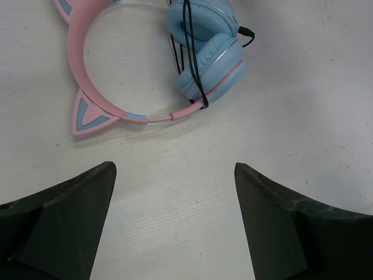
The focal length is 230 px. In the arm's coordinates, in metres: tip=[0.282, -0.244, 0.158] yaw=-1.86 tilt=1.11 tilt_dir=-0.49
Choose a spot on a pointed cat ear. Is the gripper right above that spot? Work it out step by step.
Pointed cat ear: pixel (88, 114)
Spot straight below the gripper: (137, 175)
Offset right in the image ~ -0.060 m
Offset up in the image ~ 0.065 m
Image right, in the arm's axes = (cos(yaw), sin(yaw)) = (cos(-1.86), sin(-1.86)) = (-0.285, -0.958)
Image up, in the arm's axes = (-sin(yaw), cos(yaw)) = (0.958, -0.285)
Move = offset right * image right + offset up * image up = -0.060 * (-0.285, -0.958) + 0.065 * (0.958, -0.285) = (0.079, 0.039) m
Target = tip + move = (0.282, -0.244) + (0.079, 0.039) = (0.361, -0.205) m
Distance to move = sqrt(0.079**2 + 0.039**2) = 0.088 m
Lined up (within 0.02 m)? 0.088 >= 0.02, so no
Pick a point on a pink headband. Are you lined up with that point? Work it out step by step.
Pink headband: pixel (78, 65)
Spot straight below the gripper: (137, 175)
Offset right in the image ~ -0.074 m
Offset up in the image ~ 0.119 m
Image right, in the arm's axes = (cos(yaw), sin(yaw)) = (cos(-1.86), sin(-1.86)) = (-0.285, -0.958)
Image up, in the arm's axes = (-sin(yaw), cos(yaw)) = (0.958, -0.285)
Move = offset right * image right + offset up * image up = -0.074 * (-0.285, -0.958) + 0.119 * (0.958, -0.285) = (0.135, 0.037) m
Target = tip + move = (0.282, -0.244) + (0.135, 0.037) = (0.417, -0.207) m
Distance to move = sqrt(0.135**2 + 0.037**2) = 0.140 m
Lined up (within 0.02 m)? 0.140 >= 0.02, so no
